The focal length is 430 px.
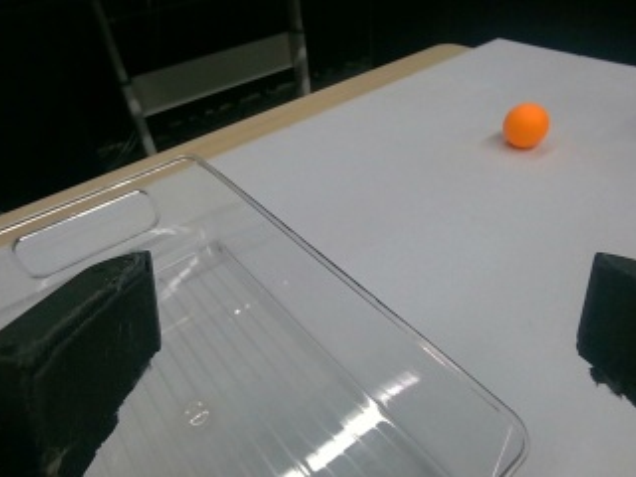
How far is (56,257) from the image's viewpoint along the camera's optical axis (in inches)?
11.32

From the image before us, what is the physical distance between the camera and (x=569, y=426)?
0.693 feet

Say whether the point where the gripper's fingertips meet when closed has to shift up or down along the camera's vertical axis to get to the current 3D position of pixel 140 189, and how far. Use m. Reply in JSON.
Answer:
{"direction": "up", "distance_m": 0.040}

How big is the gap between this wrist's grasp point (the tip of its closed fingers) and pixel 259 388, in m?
0.16

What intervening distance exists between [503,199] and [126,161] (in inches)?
70.50

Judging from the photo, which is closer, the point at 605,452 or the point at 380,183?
the point at 605,452

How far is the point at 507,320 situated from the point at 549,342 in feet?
0.09

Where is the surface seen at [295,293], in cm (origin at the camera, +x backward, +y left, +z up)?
(-30.3, 1.6, -3.8)

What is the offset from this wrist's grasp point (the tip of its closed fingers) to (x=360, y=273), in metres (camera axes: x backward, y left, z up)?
(-0.199, -0.018, -0.018)

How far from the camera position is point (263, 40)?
1.82 meters

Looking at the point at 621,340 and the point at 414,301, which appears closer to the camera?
the point at 621,340

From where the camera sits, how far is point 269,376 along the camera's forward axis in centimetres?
25.1

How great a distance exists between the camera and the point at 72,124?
50.85 inches

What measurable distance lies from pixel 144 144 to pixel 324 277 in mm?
1695

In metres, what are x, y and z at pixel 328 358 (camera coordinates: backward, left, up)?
(-0.256, -0.007, -0.071)

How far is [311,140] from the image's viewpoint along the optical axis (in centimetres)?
48.4

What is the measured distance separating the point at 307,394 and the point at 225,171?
0.27 metres

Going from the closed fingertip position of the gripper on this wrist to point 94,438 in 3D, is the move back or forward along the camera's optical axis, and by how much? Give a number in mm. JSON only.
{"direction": "back", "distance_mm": 45}

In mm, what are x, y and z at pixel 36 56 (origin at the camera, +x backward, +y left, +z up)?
(-1164, 749, 486)

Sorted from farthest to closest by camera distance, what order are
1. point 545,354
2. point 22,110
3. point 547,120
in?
point 22,110 → point 547,120 → point 545,354

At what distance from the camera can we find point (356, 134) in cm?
48.6

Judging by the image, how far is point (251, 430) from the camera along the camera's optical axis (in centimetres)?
22.7

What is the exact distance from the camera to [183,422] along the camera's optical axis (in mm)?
235

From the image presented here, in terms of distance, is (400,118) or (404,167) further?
(400,118)

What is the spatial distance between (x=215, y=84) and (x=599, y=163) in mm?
1674

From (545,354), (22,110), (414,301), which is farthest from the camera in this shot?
(22,110)

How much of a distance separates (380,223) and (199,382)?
186mm
